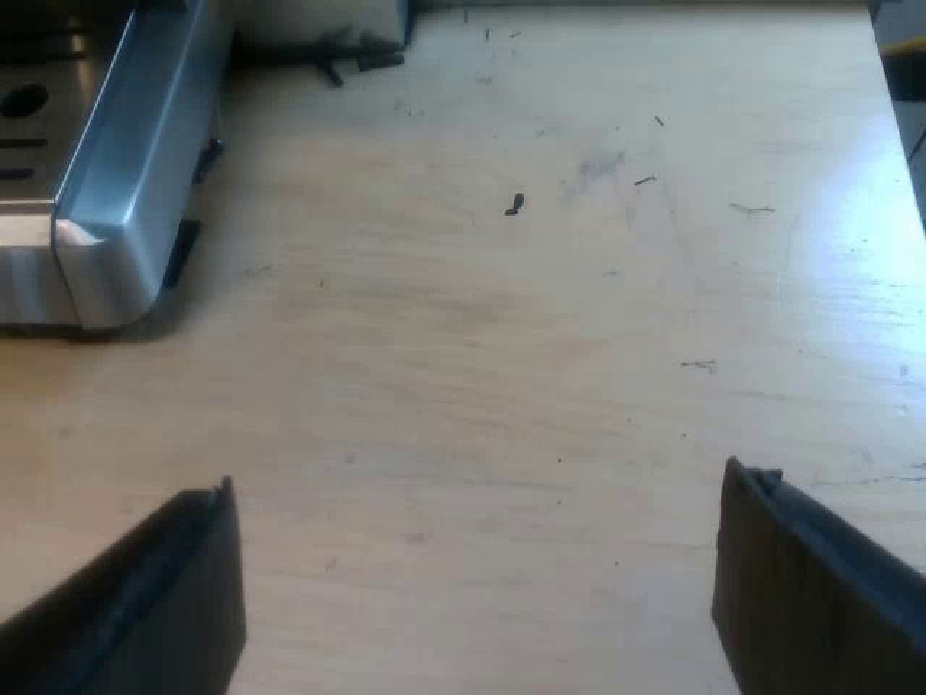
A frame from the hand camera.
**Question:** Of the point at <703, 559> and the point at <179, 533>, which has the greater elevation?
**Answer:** The point at <179, 533>

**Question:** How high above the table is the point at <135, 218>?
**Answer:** 5.2 centimetres

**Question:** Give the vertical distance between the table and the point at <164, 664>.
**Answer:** 19.1 centimetres

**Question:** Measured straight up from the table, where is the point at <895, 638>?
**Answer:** 19.8 centimetres

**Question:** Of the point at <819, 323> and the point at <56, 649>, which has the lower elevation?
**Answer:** The point at <819, 323>

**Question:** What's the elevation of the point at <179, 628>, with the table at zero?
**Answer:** 18.9 centimetres

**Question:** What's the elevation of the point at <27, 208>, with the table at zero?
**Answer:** 6.1 centimetres

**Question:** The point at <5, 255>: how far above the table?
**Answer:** 5.2 centimetres

